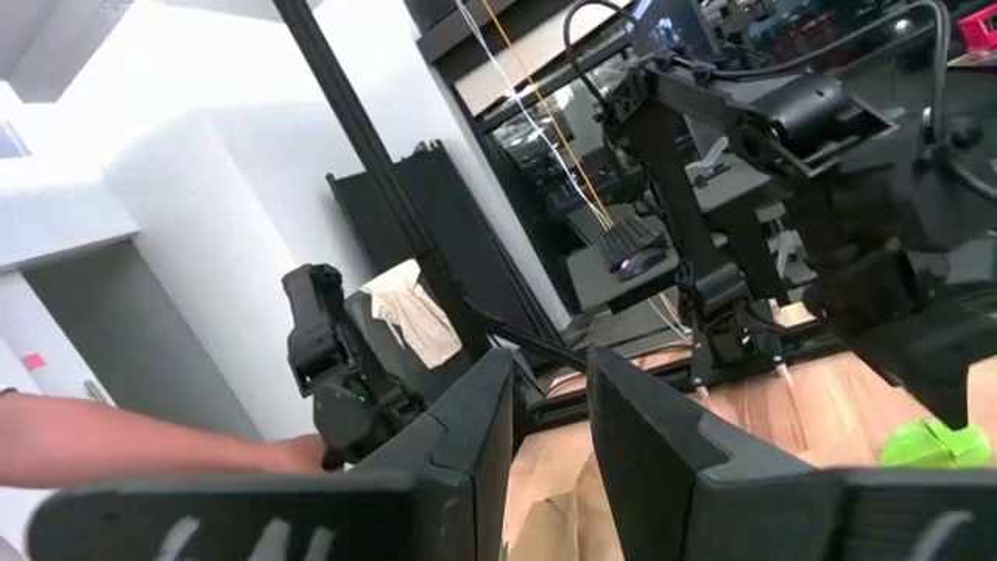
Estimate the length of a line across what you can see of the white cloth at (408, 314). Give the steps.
True span ≈ 42.6 cm
Edges: (386, 273), (436, 365)
Span in the image = sqrt((436 - 386)^2 + (365 - 273)^2) = 105 px
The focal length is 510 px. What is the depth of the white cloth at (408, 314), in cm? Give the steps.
Distance from the camera = focal length * true span / span in the image = 510 * 42.6 / 105 = 206.9 cm
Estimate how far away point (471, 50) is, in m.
3.49
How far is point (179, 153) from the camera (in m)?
3.12
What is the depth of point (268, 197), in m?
3.13
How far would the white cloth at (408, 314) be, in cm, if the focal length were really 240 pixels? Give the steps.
Distance from the camera = focal length * true span / span in the image = 240 * 42.6 / 105 = 97.4 cm
